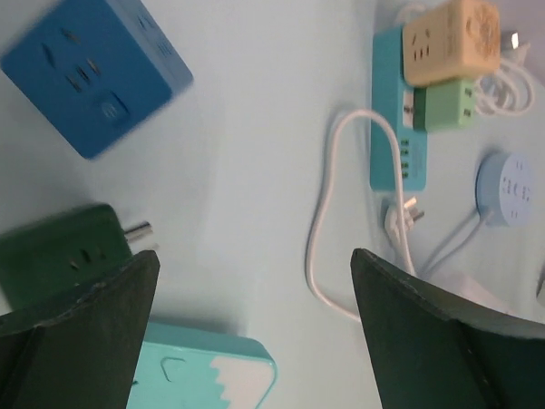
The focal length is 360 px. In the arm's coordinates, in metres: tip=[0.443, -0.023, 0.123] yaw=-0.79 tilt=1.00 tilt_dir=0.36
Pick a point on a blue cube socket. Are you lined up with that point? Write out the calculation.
Blue cube socket: at (92, 73)
Going straight down, the gripper lands at: (169, 242)
Error right in the image ~ -0.056 m
Error up in the image ~ 0.082 m
Image right, in the arm's axes = (cos(yaw), sin(yaw)) = (cos(-0.79), sin(-0.79)) = (0.704, -0.710)
Image up, in the arm's axes = (-sin(yaw), cos(yaw)) = (0.710, 0.704)
Move = error right * image right + error up * image up = -0.056 * (0.704, -0.710) + 0.082 * (0.710, 0.704) = (0.019, 0.097) m
Target = tip + move = (0.443, -0.023) + (0.019, 0.097) = (0.462, 0.074) m
Length of the move = sqrt(0.019**2 + 0.097**2) = 0.099 m
Lined up (within 0.02 m)? 0.099 >= 0.02, so no
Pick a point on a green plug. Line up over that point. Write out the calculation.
Green plug: at (51, 255)
Going straight down, the gripper lands at: (169, 242)
Error right in the image ~ -0.072 m
Error up in the image ~ 0.001 m
Image right, in the arm's axes = (cos(yaw), sin(yaw)) = (cos(-0.79), sin(-0.79)) = (0.704, -0.710)
Image up, in the arm's axes = (-sin(yaw), cos(yaw)) = (0.710, 0.704)
Move = error right * image right + error up * image up = -0.072 * (0.704, -0.710) + 0.001 * (0.710, 0.704) = (-0.050, 0.052) m
Target = tip + move = (0.443, -0.023) + (-0.050, 0.052) = (0.393, 0.029) m
Length of the move = sqrt((-0.050)**2 + 0.052**2) = 0.072 m
Lined up before moving (within 0.02 m)? 0.072 >= 0.02, so no
